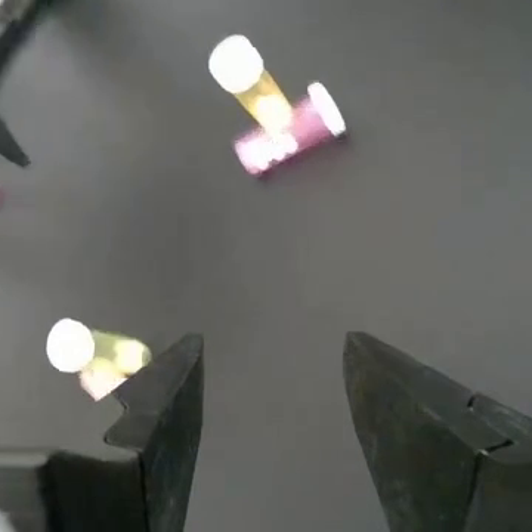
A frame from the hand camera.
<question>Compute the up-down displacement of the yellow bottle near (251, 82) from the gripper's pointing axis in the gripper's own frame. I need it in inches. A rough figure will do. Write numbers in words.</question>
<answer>up: two inches</answer>
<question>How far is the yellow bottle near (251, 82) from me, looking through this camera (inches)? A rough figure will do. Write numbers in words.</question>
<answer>ten inches</answer>
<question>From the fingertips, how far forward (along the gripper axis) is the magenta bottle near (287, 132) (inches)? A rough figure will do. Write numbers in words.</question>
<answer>eight inches</answer>
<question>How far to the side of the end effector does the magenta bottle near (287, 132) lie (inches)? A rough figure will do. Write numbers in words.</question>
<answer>right: one inch</answer>
